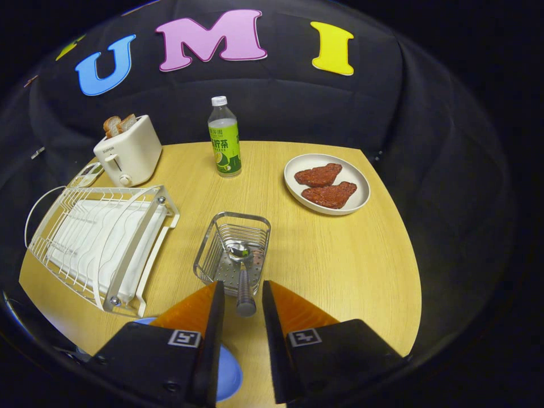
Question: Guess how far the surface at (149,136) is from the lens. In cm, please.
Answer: 43.4

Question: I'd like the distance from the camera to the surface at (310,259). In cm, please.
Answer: 28.2

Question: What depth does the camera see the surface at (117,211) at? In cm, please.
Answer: 32.2

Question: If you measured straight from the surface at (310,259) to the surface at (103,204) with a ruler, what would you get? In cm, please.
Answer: 51.2

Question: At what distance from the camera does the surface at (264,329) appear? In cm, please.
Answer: 19.7

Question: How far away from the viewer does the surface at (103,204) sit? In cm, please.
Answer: 33.5

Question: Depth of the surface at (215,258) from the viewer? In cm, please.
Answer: 24.4

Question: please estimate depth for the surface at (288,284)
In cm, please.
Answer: 25.0

